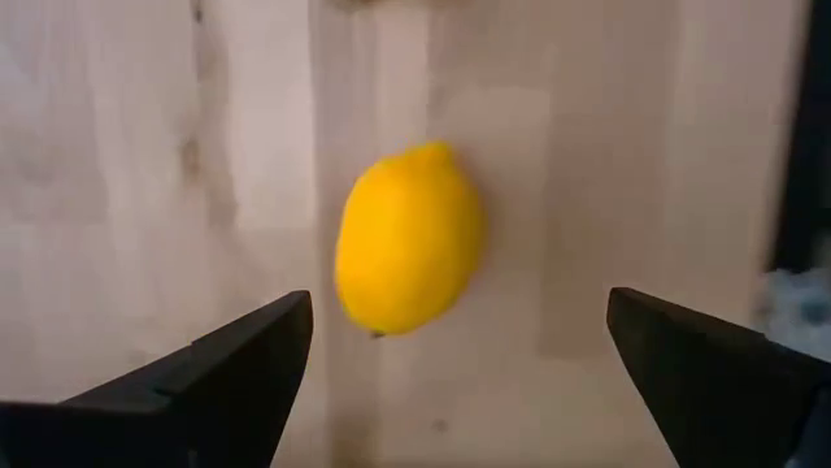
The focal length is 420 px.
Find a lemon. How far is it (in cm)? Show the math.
Position in the image: (410, 239)
Endpoints: (379, 161), (433, 317)
Span in the image = √((433 − 379)² + (317 − 161)²) = 165 px
Actual span ≈ 5.6 cm
Depth = focal length × actual span ÷ span in the image = 420 × 5.6 ÷ 165 = 14.3 cm
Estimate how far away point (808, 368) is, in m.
0.063
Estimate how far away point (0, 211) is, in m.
0.183
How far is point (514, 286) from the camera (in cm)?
18.0
